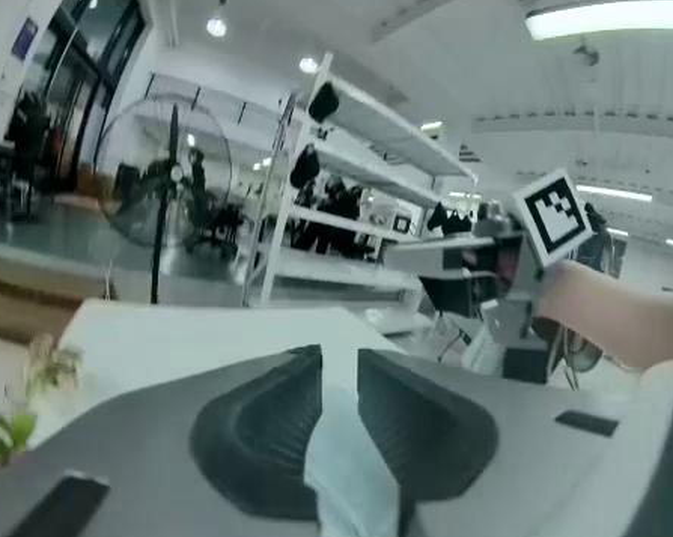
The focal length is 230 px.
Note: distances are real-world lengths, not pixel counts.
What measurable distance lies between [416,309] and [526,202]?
9.682 ft

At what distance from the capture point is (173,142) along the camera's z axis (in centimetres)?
87.5

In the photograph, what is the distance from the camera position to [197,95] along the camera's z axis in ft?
15.373

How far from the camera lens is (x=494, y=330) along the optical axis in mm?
192

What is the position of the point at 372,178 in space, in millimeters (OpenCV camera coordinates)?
(302, -749, 1779)

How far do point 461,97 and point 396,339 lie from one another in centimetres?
297.6

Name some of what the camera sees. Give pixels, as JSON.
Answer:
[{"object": "cloth", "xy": [345, 464]}]

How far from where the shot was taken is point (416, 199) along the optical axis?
218.3 cm

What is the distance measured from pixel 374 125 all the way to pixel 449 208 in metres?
1.037

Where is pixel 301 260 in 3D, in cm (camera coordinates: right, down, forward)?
(-26.1, -5.5, 170.2)

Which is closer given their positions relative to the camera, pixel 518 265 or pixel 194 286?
pixel 518 265

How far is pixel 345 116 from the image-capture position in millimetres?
1590

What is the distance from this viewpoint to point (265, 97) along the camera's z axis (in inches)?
217.46

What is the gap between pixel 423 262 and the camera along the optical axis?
0.200m

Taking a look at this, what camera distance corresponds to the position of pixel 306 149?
3.786 ft

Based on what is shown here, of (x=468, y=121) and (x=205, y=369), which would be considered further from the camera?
(x=468, y=121)

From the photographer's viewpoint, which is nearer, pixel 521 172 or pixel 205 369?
pixel 205 369

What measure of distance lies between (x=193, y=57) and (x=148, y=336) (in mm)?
7849
